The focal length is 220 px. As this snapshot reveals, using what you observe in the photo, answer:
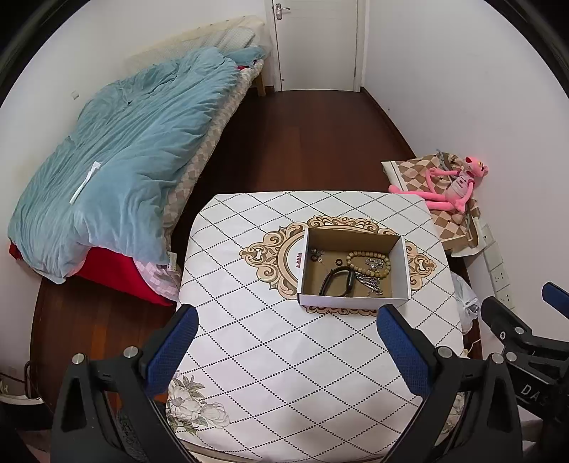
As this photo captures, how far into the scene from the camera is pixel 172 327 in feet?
0.275

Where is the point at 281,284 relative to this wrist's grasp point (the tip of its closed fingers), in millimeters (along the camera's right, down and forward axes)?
(-8, 43, 263)

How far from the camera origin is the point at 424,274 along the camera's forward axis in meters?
0.377

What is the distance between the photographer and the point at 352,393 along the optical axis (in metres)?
0.280

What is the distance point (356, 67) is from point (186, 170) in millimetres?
2141

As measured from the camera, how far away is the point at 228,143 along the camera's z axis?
4.634 ft

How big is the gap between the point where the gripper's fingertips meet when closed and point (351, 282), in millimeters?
249

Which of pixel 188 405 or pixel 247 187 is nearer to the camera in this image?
pixel 188 405

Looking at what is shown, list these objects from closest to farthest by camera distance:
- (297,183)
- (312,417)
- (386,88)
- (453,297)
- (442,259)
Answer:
(312,417) → (453,297) → (442,259) → (297,183) → (386,88)

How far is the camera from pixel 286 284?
1.291 feet

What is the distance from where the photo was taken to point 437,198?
733 millimetres

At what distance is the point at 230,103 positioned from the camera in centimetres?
90.9

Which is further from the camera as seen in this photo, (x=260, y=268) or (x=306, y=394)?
(x=260, y=268)

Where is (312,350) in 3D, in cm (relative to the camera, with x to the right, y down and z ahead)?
(4.3, 17.8, 32.7)

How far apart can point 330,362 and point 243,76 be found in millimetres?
1526

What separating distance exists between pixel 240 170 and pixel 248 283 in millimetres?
1005

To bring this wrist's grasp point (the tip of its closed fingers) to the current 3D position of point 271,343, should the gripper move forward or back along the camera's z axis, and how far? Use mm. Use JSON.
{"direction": "forward", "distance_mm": 207}

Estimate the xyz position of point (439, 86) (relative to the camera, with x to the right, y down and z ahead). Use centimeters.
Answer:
(77.9, -79.0, 68.4)

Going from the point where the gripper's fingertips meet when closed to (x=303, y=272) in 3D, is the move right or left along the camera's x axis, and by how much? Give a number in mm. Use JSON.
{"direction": "right", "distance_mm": 27}

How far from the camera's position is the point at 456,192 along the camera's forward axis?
0.653 m

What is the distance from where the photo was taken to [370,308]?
345 mm

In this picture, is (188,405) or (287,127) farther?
(287,127)

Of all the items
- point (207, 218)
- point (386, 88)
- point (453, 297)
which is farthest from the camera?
point (386, 88)

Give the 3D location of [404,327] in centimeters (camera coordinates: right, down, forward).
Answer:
(5.4, 3.9, 8.4)

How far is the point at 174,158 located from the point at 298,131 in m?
1.160

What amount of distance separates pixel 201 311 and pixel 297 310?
0.179 m

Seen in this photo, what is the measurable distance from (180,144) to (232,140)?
100.3 cm
